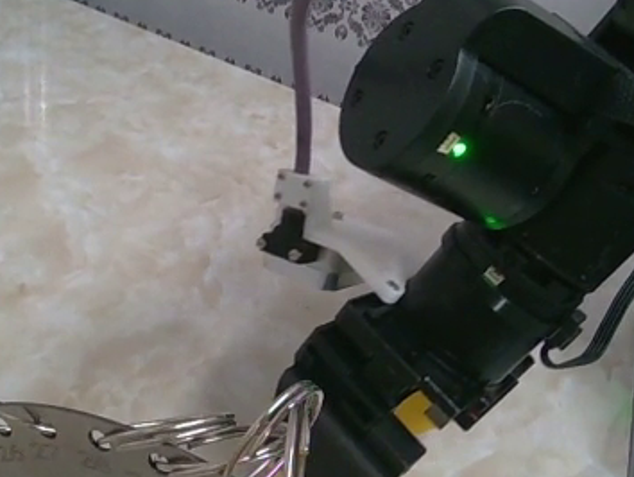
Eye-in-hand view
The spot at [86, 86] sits 62 cm from the camera.
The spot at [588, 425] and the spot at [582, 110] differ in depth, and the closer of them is the spot at [582, 110].
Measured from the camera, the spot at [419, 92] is 22 cm away.
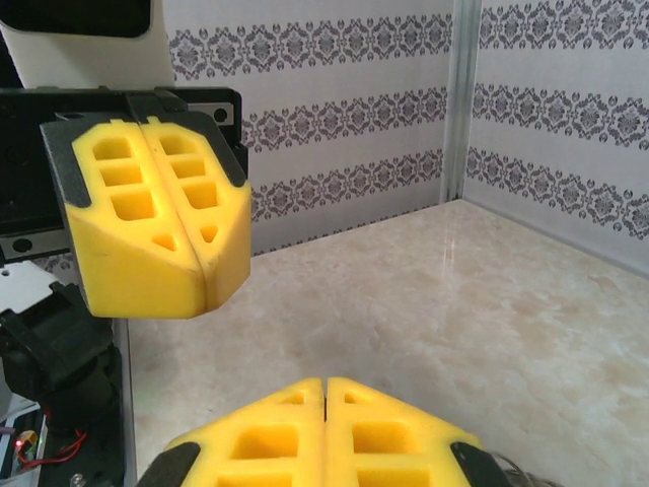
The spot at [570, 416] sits 39 cm from the camera.
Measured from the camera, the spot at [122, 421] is 42 cm away.
